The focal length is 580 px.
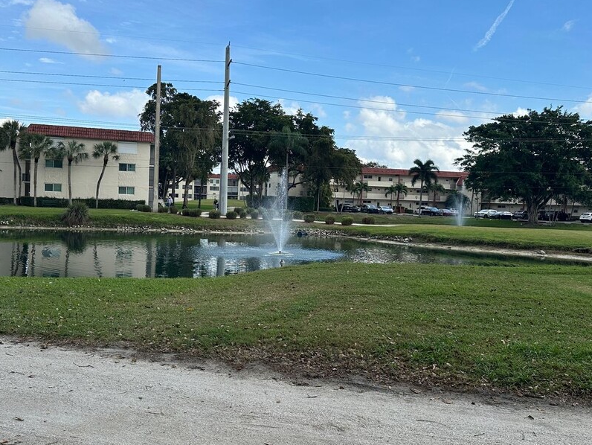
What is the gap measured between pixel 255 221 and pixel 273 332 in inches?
1681

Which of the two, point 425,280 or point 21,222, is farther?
point 21,222

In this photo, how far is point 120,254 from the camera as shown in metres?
27.7

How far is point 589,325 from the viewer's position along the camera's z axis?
9.53 meters

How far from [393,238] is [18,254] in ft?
90.4

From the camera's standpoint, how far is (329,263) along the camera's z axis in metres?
21.6

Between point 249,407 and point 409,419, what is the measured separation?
1666 millimetres

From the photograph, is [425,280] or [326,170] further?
[326,170]

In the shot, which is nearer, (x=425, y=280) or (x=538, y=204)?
(x=425, y=280)

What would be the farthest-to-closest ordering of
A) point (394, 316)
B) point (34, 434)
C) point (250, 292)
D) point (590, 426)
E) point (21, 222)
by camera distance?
point (21, 222) → point (250, 292) → point (394, 316) → point (590, 426) → point (34, 434)

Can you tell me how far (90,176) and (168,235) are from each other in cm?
2947

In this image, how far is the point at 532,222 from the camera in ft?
230

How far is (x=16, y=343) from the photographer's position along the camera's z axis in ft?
27.2

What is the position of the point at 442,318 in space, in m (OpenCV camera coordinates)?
(2.41, 1.57, 9.62)

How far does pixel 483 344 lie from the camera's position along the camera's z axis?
8.38 m

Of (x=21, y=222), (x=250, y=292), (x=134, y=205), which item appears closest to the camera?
(x=250, y=292)

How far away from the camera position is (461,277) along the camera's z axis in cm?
1544

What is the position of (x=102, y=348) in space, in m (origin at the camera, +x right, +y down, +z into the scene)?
(-2.79, 1.81, 8.22)

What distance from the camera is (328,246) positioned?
3653cm

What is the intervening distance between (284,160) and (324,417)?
69.2 meters

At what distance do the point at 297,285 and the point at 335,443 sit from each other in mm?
7958

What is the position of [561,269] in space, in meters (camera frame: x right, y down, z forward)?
(9.24, 1.64, 20.53)

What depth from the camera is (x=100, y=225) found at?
44957mm
